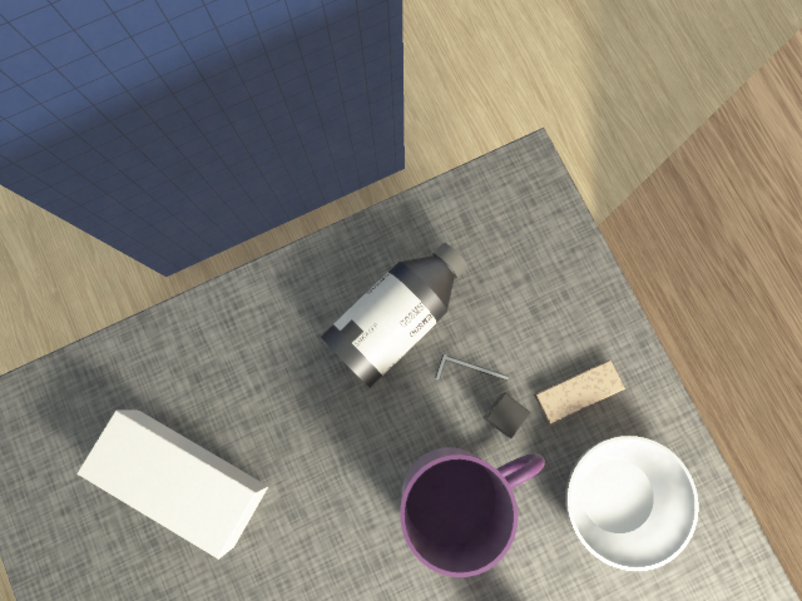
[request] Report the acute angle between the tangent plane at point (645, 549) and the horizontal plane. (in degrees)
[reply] ~60°
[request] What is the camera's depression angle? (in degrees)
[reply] ~80°
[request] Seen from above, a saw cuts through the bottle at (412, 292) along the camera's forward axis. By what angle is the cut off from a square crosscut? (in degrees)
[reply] ~44°
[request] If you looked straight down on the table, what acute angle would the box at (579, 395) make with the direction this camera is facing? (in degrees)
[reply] ~69°
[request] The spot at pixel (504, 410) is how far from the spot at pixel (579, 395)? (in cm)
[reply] ~6.9 centimeters
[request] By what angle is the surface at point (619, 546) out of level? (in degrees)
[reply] ~52°
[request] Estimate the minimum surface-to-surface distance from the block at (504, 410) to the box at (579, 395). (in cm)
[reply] ~1.3 centimeters
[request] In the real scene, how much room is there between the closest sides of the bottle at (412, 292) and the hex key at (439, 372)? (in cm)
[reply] ~2.9 centimeters
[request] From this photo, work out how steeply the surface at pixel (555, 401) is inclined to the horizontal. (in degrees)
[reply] ~0°
